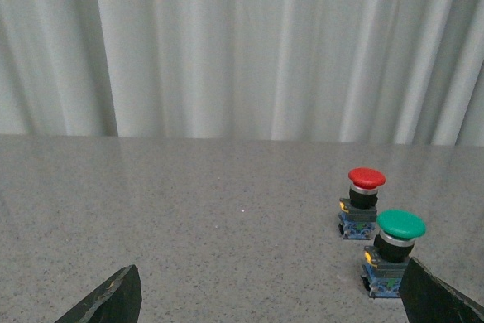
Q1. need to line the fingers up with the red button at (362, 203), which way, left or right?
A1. right

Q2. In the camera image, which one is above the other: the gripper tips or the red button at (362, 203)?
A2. the red button at (362, 203)

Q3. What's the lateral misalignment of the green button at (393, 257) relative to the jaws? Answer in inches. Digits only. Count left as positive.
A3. -4.9

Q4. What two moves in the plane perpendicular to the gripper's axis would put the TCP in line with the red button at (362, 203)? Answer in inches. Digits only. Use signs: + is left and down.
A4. (-5.1, 4.4)

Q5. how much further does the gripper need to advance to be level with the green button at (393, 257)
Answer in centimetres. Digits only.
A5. 13.9

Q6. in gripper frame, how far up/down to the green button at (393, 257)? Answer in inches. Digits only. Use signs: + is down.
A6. 4.4

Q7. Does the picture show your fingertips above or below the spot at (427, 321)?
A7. above

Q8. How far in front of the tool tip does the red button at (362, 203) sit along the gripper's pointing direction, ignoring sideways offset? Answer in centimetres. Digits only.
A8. 23.2

